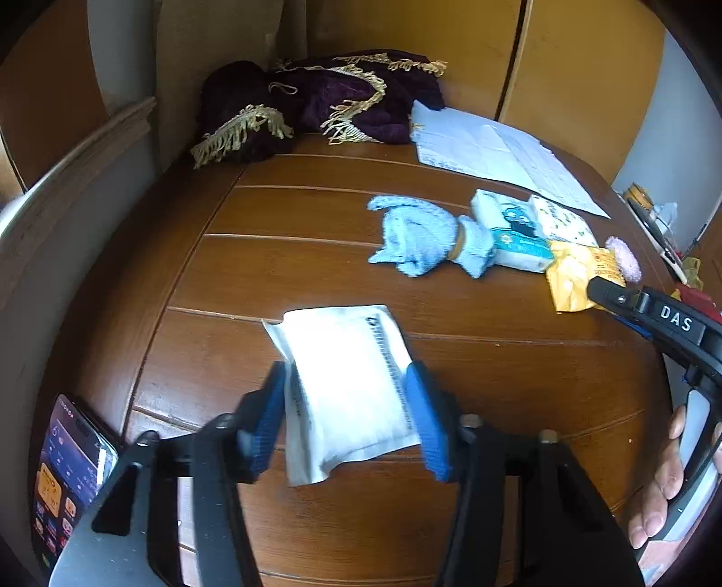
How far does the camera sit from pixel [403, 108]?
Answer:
12.1 inches.
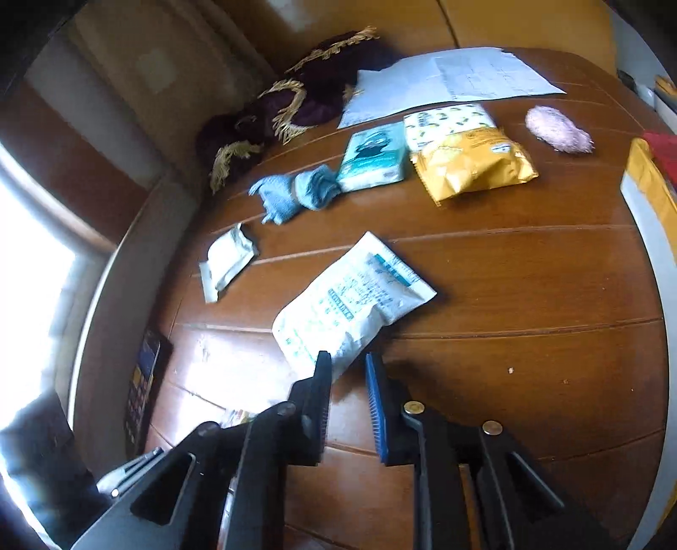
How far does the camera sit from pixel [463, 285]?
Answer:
5.3 inches.
